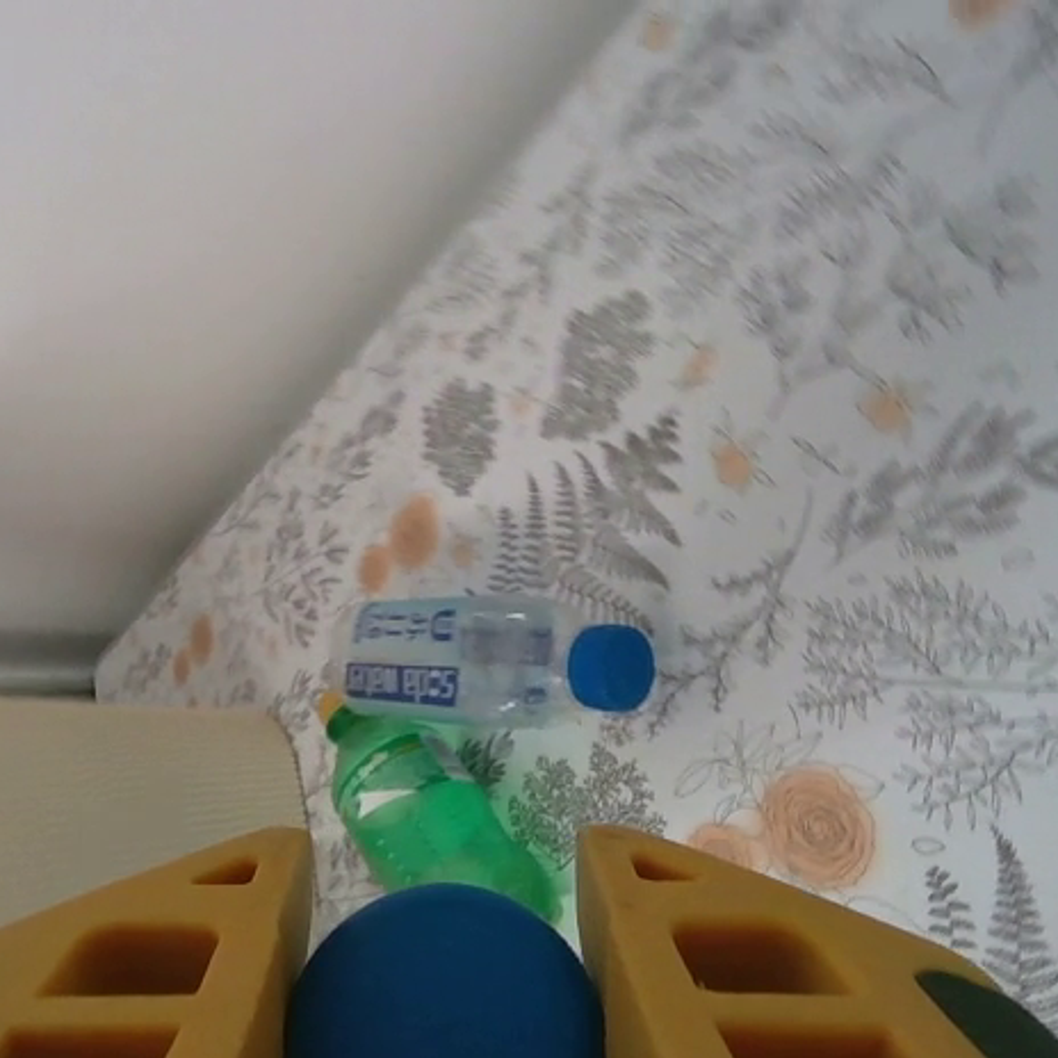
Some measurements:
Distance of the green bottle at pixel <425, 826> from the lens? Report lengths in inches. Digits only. 14.8
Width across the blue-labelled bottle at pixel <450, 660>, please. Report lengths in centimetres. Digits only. 4.9
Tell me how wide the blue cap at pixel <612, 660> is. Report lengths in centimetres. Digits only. 3.3
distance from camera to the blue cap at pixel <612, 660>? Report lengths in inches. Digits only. 12.8
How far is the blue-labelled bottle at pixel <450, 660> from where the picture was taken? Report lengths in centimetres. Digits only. 36.3
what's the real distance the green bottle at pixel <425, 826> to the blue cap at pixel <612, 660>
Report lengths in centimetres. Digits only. 11.5
